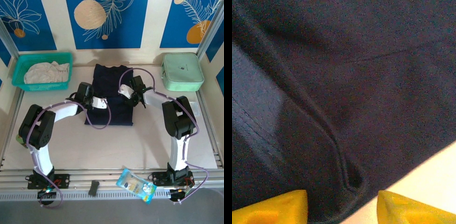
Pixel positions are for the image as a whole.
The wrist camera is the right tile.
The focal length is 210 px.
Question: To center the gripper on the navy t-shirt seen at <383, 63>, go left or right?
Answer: My answer: right.

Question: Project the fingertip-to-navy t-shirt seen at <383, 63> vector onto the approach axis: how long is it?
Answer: Estimated 63mm.

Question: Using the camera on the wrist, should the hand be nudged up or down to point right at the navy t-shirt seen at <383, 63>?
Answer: Up.

